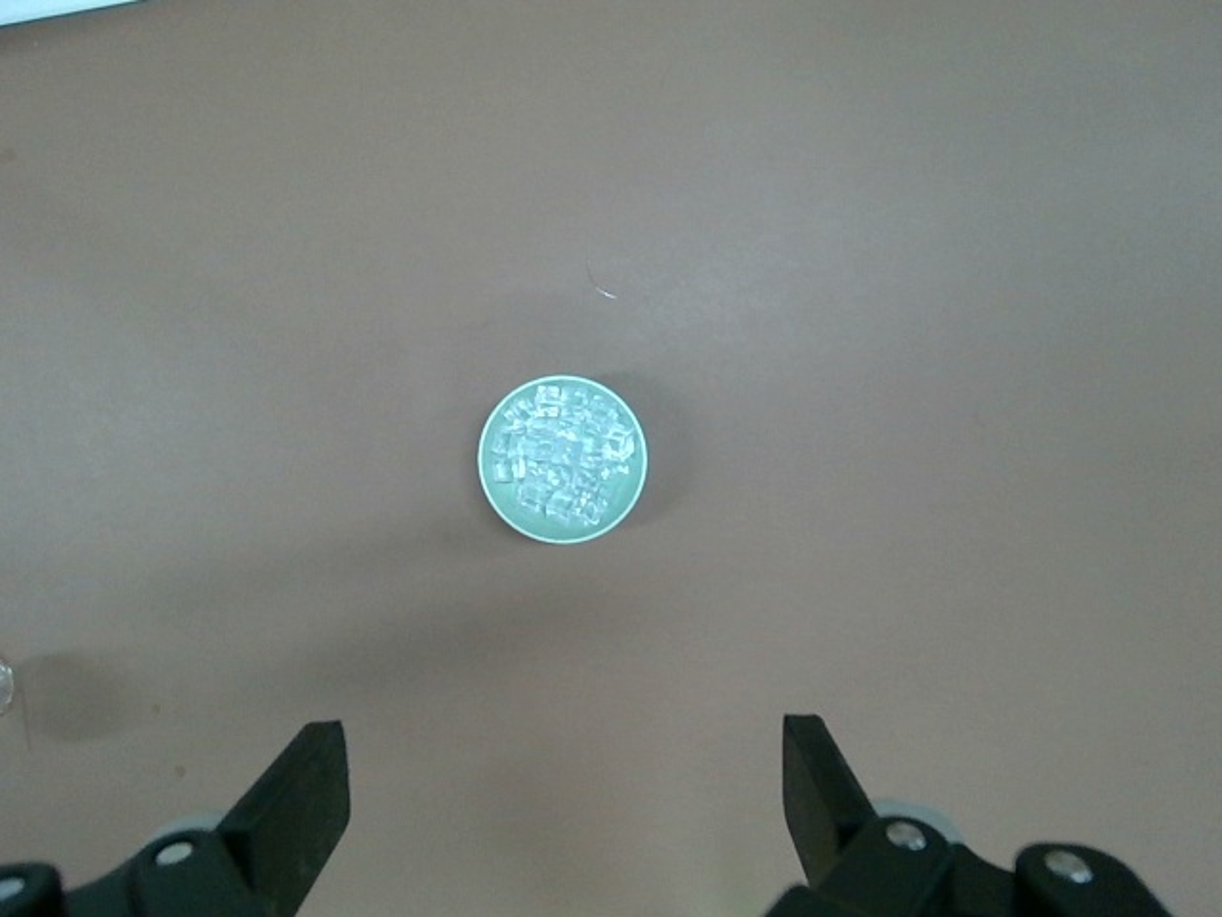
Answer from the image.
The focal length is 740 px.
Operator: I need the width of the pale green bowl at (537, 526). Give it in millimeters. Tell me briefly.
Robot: Width-wise, the pale green bowl at (537, 526) comes in at 134 mm.
